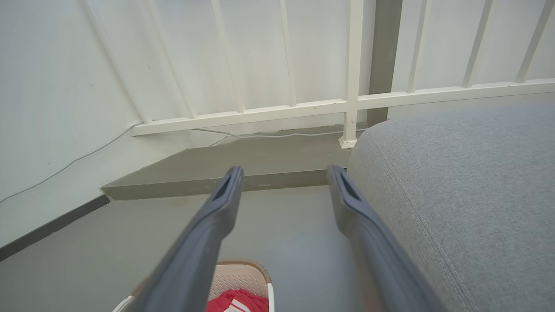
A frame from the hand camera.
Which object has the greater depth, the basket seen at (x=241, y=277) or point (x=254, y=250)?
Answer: Point (x=254, y=250), it's more distant.
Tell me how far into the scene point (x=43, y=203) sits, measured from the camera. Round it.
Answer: 0.73 m from the camera.
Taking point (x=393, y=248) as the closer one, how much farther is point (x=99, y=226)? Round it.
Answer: Approximately 0.70 m.
